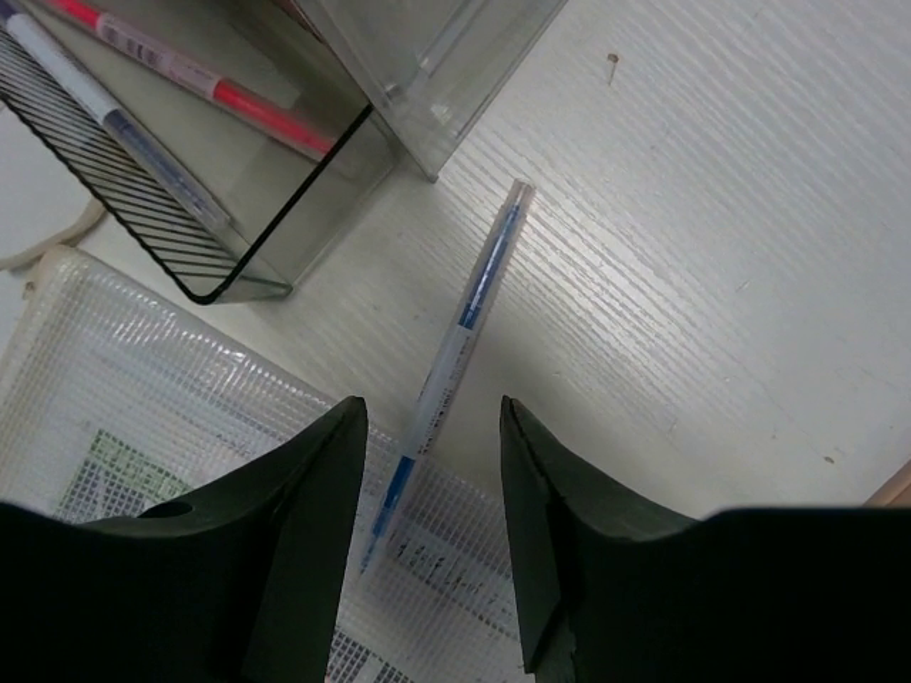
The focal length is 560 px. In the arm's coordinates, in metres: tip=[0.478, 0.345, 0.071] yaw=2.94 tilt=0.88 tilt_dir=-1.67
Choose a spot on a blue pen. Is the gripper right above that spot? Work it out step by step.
Blue pen: at (453, 355)
Going straight down, the gripper lands at: (453, 394)
Offset right in the image ≈ 0.000 m
Offset up in the image ≈ 0.014 m
Image right, in the arm's axes = (cos(yaw), sin(yaw)) = (cos(2.94), sin(2.94)) = (-0.980, 0.200)
Image up, in the arm's axes = (-sin(yaw), cos(yaw)) = (-0.200, -0.980)
Move = offset right * image right + offset up * image up = 0.000 * (-0.980, 0.200) + 0.014 * (-0.200, -0.980) = (-0.003, -0.014) m
New position = tip + move = (0.478, 0.345) + (-0.003, -0.014) = (0.475, 0.331) m
Length of the move = sqrt((-0.003)^2 + (-0.014)^2) = 0.014 m
Lined up (within 0.02 m)? 0.014 < 0.02, so yes
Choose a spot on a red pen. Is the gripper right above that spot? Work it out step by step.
Red pen: at (276, 121)
Going straight down, the gripper lands at: (453, 394)
Offset right in the image ≈ -0.065 m
Offset up in the image ≈ 0.097 m
Image right, in the arm's axes = (cos(yaw), sin(yaw)) = (cos(2.94), sin(2.94)) = (-0.980, 0.200)
Image up, in the arm's axes = (-sin(yaw), cos(yaw)) = (-0.200, -0.980)
Move = offset right * image right + offset up * image up = -0.065 * (-0.980, 0.200) + 0.097 * (-0.200, -0.980) = (0.044, -0.108) m
New position = tip + move = (0.478, 0.345) + (0.044, -0.108) = (0.522, 0.237) m
Length of the move = sqrt(0.044^2 + (-0.108)^2) = 0.117 m
Lined up (within 0.02 m)? 0.117 >= 0.02, so no
